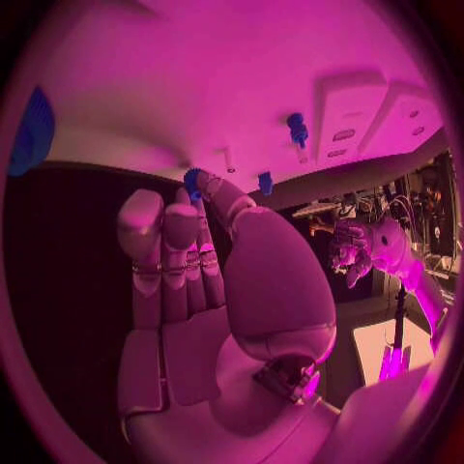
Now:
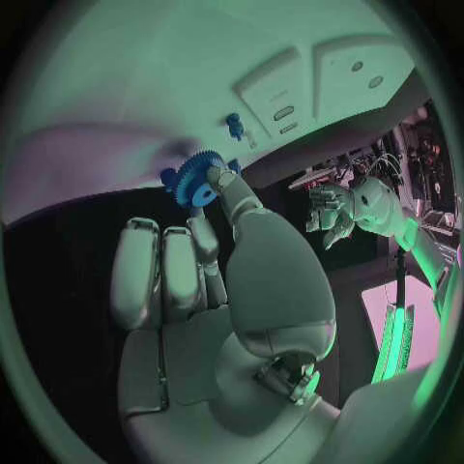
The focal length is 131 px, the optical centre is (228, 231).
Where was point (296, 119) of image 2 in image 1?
[348, 146]
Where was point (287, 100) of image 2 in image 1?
[355, 122]
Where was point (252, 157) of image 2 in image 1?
[284, 175]
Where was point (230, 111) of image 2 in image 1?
[299, 110]
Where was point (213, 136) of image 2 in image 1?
[264, 134]
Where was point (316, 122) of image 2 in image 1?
[358, 155]
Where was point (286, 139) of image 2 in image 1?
[326, 164]
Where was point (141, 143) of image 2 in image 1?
[178, 100]
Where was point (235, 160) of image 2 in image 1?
[268, 173]
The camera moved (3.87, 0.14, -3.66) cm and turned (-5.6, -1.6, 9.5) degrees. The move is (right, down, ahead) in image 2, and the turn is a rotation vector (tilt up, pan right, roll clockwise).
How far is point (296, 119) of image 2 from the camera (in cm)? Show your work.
Match in image 1: (348, 146)
Lens distortion: too large to triangulate
Depth ≈ 12.2 cm
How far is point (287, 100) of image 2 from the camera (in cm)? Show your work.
Match in image 1: (355, 122)
Lens distortion: too large to triangulate
Depth ≈ 8.9 cm
